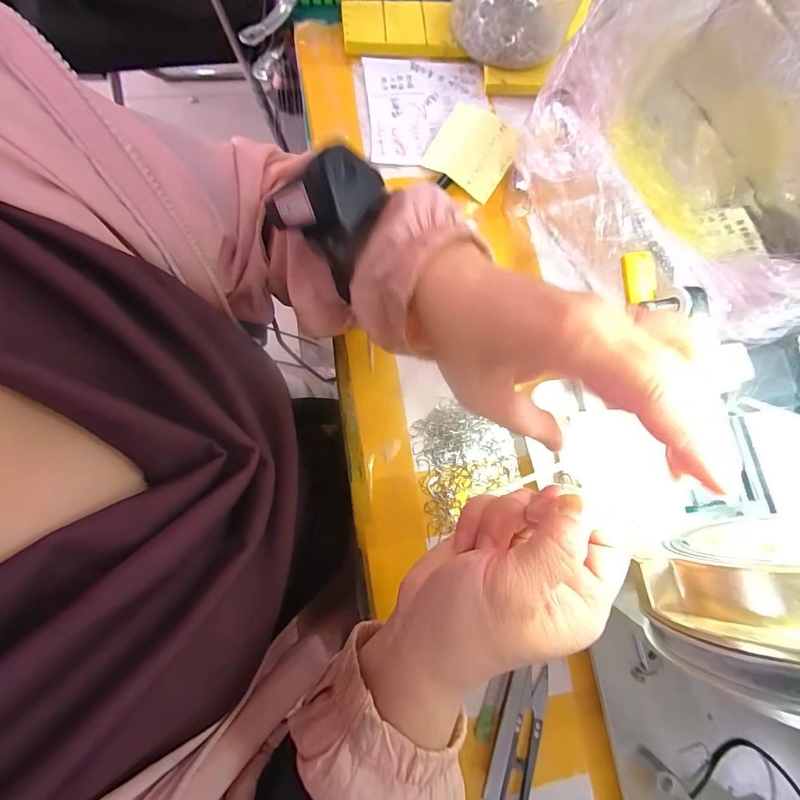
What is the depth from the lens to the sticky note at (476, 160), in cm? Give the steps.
Edge pixels: (496, 115), (452, 182)
Actual size parallel to the image plane ≈ 7.3 cm
Size in the image = sqrt((496 - 452)^2 + (182 - 115)^2) = 80 px
Focal length ≈ 390 px
Depth = focal length * actual size / size in the image = 390 * 7.3 / 80 = 35.6 cm
